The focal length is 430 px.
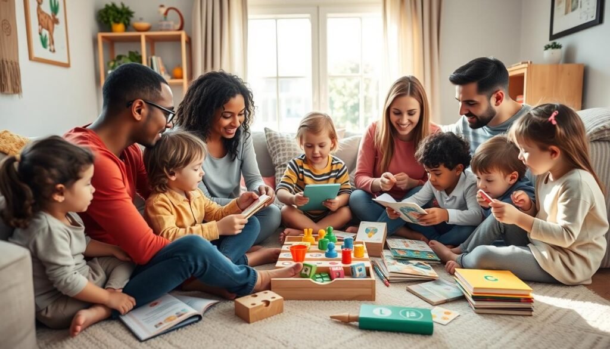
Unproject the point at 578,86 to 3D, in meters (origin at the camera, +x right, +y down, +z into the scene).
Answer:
(1.98, -0.64, 3.15)

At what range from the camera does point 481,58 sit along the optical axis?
7.00ft

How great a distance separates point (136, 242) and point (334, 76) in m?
3.28

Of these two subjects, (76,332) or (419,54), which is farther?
(419,54)

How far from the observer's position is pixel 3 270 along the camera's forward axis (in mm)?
994

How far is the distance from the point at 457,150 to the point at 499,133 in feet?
0.90

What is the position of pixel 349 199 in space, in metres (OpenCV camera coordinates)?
(0.24, 0.13, 2.31)

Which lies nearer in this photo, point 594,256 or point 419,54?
point 594,256

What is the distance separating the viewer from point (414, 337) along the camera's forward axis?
123 cm

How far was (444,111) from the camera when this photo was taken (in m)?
4.19

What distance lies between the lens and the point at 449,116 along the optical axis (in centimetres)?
419

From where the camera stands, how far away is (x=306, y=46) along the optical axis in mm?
4238

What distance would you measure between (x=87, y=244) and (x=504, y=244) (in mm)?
1582

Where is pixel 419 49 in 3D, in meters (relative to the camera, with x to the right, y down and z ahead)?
(1.04, -1.14, 3.96)

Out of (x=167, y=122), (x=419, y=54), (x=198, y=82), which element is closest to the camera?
(x=167, y=122)

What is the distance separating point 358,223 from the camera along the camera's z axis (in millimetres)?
2426

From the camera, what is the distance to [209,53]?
4004mm

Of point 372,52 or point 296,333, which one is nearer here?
point 296,333

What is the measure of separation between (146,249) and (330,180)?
1147 mm

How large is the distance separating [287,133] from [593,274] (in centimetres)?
173

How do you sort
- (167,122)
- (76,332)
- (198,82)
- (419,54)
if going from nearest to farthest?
1. (76,332)
2. (167,122)
3. (198,82)
4. (419,54)

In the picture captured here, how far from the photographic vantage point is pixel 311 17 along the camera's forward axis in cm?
412

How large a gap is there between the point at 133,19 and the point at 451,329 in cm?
402
